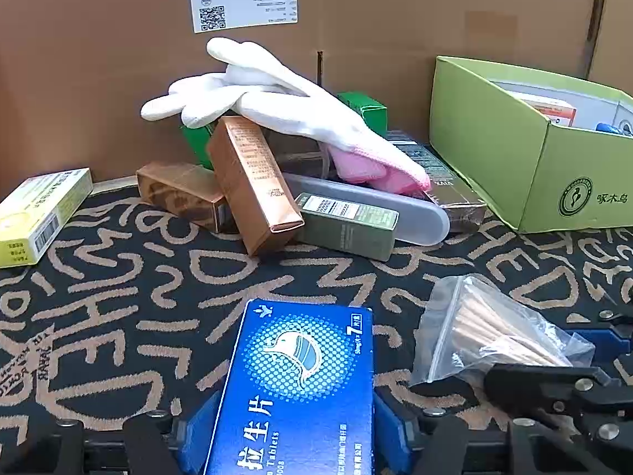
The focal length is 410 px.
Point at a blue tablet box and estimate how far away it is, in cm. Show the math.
Position in the image: (296, 404)
Edges: (218, 410), (372, 413)
Span in pixels = √((372 - 218)² + (413 - 410)²) = 154 px
True span ≈ 5.2 cm
Distance from the camera = focal length · true span / span in pixels = 410 · 5.2 / 154 = 13.8 cm
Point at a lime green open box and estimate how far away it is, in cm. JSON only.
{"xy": [561, 155], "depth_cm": 21.6}
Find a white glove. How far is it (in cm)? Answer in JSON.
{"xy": [279, 94], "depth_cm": 22.8}
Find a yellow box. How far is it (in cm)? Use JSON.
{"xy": [25, 218], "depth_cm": 23.0}
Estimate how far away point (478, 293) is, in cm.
18.1
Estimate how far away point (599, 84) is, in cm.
33.7
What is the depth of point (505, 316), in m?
0.169
